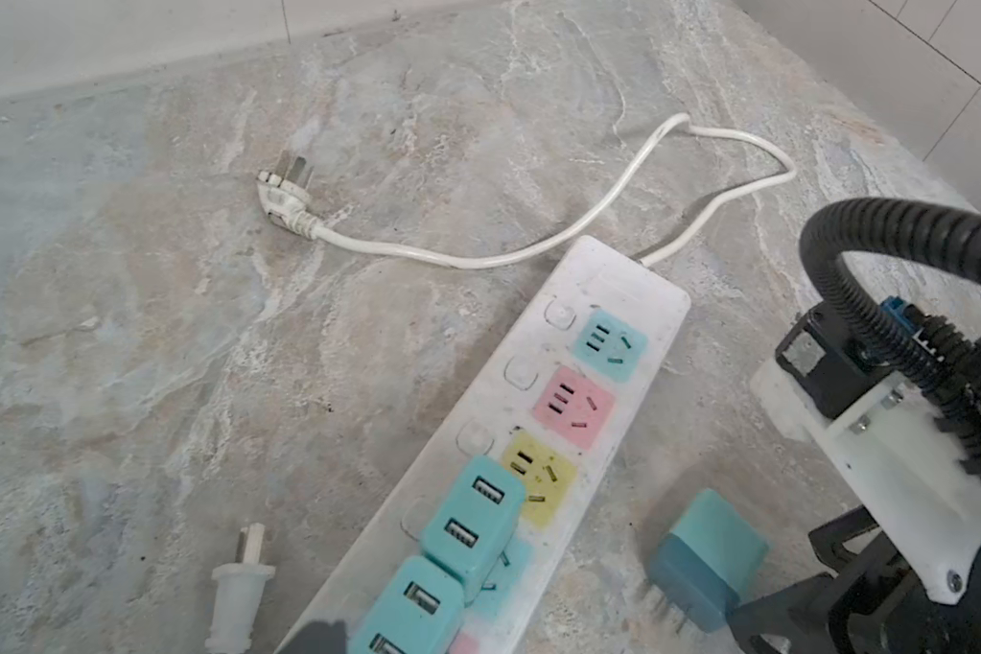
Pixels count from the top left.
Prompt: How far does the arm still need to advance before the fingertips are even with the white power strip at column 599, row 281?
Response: 27 cm.

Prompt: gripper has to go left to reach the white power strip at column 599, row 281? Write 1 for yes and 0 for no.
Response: 0

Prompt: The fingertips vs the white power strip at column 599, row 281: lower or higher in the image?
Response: Lower.

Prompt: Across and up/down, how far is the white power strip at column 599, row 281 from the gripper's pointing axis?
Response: Right 2 cm, then down 8 cm.

